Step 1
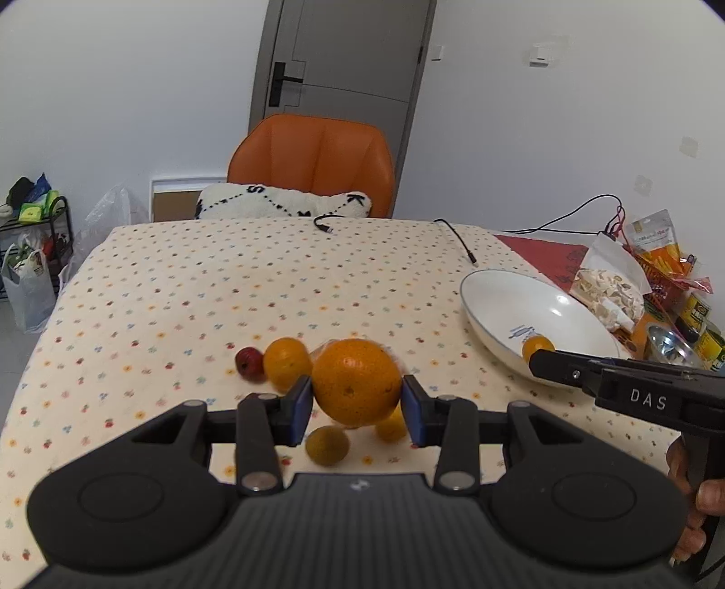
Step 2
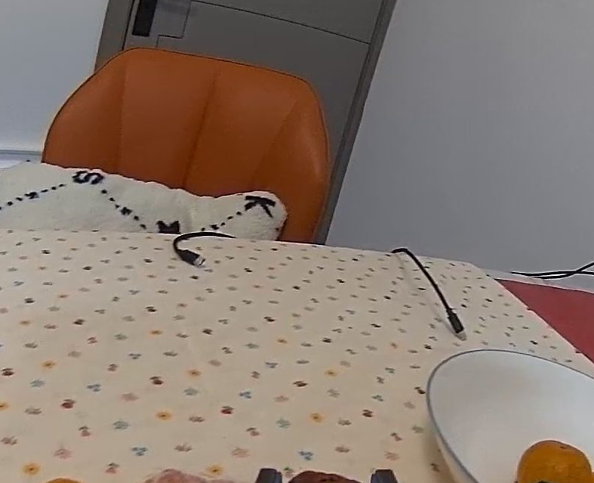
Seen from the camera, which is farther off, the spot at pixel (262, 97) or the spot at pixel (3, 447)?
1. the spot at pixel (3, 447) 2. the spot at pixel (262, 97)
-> 2.
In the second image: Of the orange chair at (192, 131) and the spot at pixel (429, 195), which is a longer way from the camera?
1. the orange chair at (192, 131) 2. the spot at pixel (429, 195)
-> 2.
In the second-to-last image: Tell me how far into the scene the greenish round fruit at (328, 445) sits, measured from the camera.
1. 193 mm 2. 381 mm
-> 1.
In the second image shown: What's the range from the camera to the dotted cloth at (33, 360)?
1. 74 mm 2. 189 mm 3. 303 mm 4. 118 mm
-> 3.
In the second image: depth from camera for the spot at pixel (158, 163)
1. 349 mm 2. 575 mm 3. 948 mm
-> 3.
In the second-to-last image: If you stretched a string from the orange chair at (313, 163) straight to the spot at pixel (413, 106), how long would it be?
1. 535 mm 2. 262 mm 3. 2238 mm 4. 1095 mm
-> 4.
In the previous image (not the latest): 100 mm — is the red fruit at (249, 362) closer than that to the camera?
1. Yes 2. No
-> 2.
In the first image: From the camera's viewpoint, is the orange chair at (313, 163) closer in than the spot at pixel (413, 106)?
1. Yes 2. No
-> 1.
